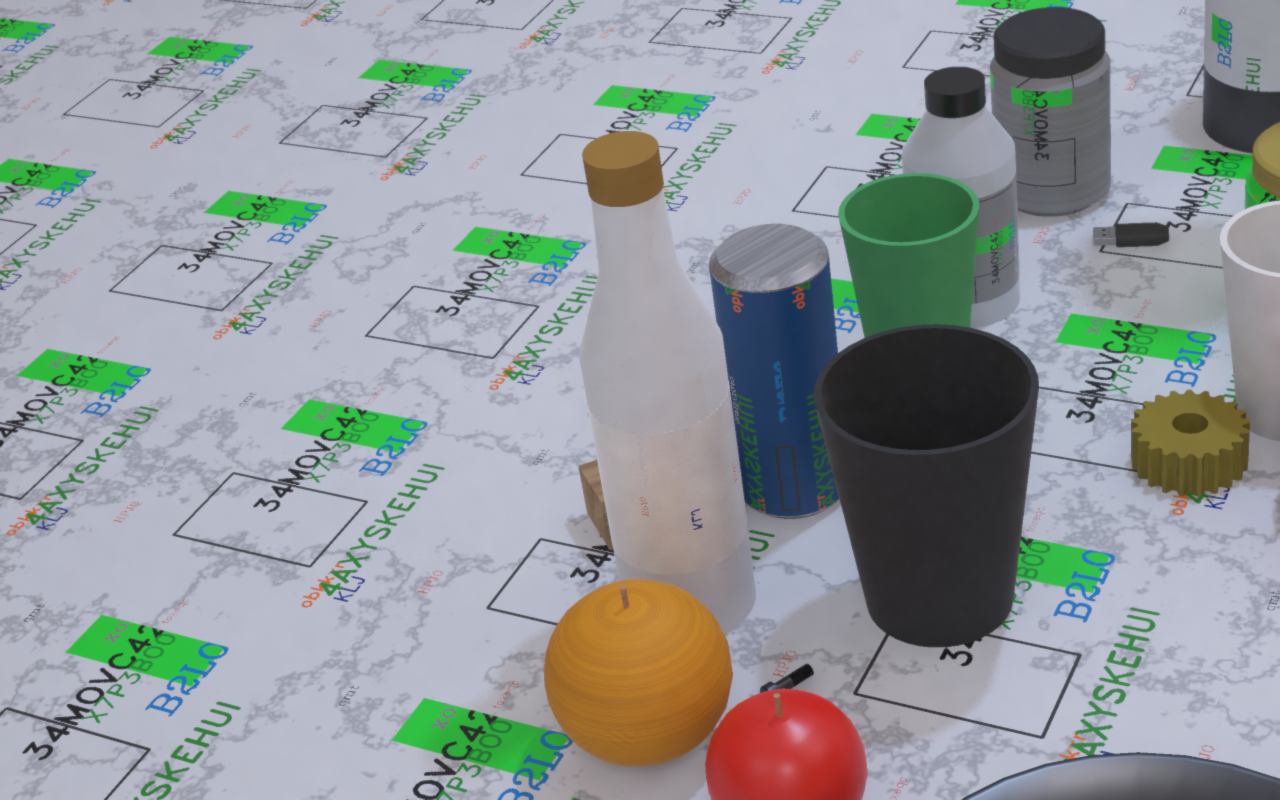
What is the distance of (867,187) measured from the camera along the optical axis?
3.458 feet

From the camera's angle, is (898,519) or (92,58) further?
(92,58)

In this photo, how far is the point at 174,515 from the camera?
1073 millimetres

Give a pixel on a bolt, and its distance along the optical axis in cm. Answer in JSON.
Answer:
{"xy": [790, 679], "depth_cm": 90.8}

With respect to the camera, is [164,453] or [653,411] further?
[164,453]

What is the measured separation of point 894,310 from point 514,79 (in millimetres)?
467

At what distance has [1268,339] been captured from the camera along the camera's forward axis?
0.969m

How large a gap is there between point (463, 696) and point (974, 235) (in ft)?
1.071

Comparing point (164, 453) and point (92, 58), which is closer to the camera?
point (164, 453)

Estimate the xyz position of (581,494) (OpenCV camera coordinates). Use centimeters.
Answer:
(-2.8, 4.6, 104.3)

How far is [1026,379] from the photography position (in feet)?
2.908

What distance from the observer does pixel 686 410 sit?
0.876 metres

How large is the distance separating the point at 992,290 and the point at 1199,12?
0.370m

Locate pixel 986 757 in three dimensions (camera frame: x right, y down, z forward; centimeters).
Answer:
(13.9, 14.4, 86.6)

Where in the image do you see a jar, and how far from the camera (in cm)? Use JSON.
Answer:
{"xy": [1054, 107], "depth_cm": 114.6}

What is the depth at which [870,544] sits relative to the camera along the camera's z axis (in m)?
0.897

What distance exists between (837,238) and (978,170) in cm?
15.3

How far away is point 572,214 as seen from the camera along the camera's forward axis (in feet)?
4.146

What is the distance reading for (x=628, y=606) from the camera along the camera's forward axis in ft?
2.821
